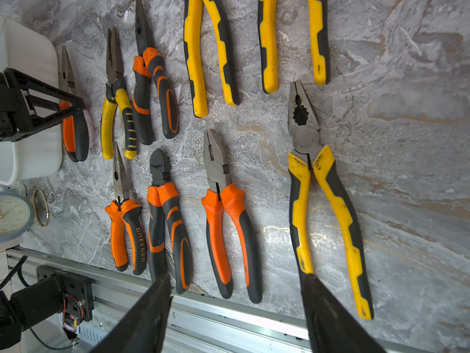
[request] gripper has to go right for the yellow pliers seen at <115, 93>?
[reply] no
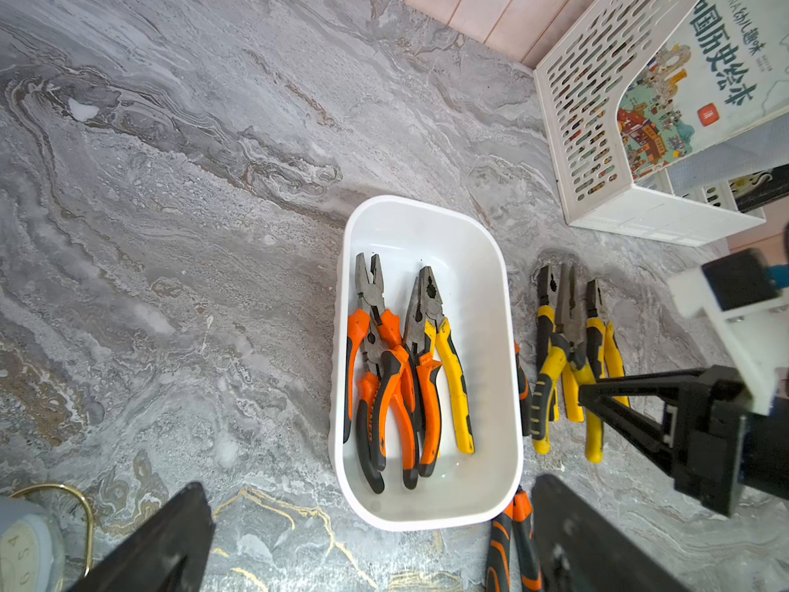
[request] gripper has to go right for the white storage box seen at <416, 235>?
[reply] yes
